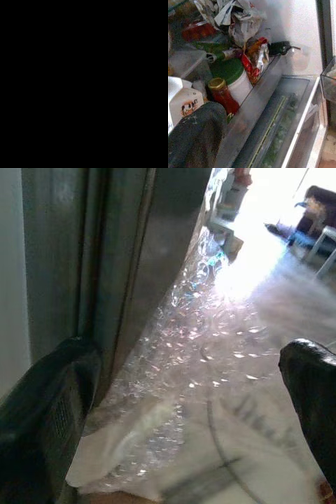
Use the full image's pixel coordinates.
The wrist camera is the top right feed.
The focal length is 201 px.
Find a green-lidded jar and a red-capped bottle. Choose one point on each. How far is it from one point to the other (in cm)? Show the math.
Green-lidded jar: pixel (232, 79), depth ≈ 51.1 cm
Red-capped bottle: pixel (222, 96), depth ≈ 48.1 cm
Offset across the image ≈ 4.8 cm
Depth offset = 51.1 − 48.1 = 3.0 cm
Straight-line distance = √(offset across the image² + depth offset²) = √(4.8² + 3.0²) = 5.7 cm
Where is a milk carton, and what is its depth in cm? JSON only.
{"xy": [169, 106], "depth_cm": 34.4}
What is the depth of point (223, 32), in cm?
55.3
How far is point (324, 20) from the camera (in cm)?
53.8
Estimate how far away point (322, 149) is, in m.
0.858
